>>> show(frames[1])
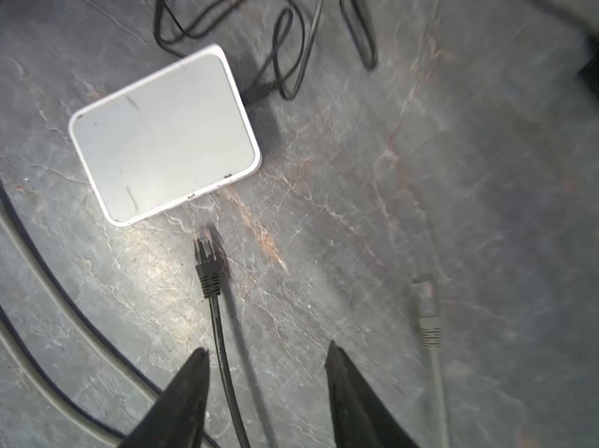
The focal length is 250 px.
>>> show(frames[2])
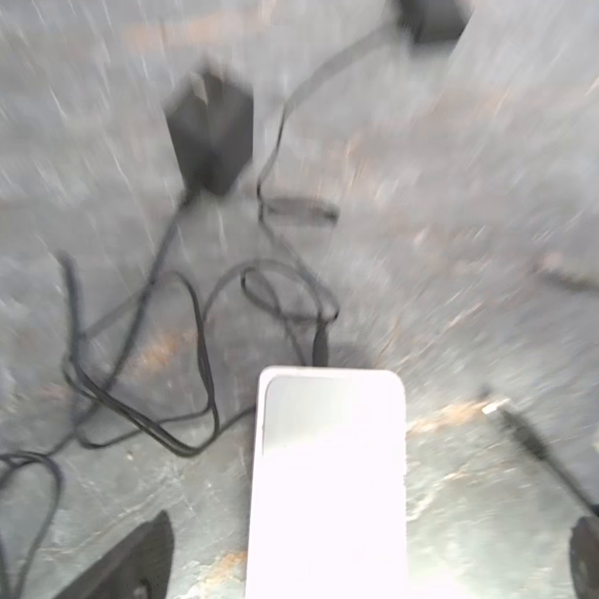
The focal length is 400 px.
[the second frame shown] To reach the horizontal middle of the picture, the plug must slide left.
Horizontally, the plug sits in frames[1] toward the left.
